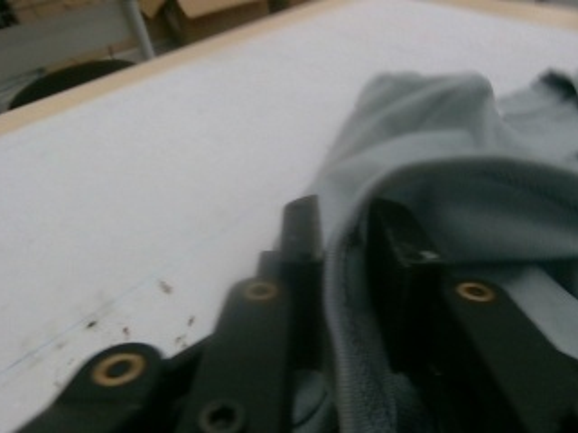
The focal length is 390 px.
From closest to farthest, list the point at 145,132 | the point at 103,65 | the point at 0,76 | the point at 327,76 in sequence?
the point at 145,132 → the point at 327,76 → the point at 103,65 → the point at 0,76

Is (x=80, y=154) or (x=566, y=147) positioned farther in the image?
(x=80, y=154)

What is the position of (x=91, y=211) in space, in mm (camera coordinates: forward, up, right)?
(217, 2, -107)

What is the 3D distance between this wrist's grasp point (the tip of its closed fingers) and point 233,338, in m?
0.057

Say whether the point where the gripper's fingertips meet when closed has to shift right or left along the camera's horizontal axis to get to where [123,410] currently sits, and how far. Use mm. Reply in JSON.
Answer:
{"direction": "left", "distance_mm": 37}

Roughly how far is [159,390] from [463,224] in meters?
0.102

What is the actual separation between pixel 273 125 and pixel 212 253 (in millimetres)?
114

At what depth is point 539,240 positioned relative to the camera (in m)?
0.123

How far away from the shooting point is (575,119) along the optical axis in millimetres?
227

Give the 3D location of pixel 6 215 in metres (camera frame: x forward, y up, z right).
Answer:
(0.222, 0.000, -0.157)

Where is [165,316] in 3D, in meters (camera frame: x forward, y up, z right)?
(0.163, -0.041, -0.051)

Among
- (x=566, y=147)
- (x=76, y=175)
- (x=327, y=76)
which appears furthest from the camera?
(x=327, y=76)

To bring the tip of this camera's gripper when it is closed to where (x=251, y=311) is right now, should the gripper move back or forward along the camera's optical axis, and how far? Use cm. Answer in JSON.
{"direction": "back", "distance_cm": 4.5}

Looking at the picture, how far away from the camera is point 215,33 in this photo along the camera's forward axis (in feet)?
6.863

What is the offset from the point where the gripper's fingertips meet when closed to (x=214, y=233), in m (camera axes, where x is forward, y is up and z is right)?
(0.082, -0.001, -0.051)

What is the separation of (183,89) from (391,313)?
28.9 centimetres

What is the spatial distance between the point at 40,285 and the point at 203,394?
0.166 metres

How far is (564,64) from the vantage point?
0.290 m

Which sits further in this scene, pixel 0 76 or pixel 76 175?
pixel 0 76

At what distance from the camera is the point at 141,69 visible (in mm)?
377

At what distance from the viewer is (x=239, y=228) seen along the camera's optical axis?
19.5 centimetres

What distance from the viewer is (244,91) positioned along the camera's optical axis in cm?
30.5

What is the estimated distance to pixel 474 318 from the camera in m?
0.063

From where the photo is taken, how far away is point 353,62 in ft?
1.066

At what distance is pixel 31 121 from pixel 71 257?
0.173 metres

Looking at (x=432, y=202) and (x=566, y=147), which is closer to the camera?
(x=432, y=202)

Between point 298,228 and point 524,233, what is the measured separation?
0.081 metres
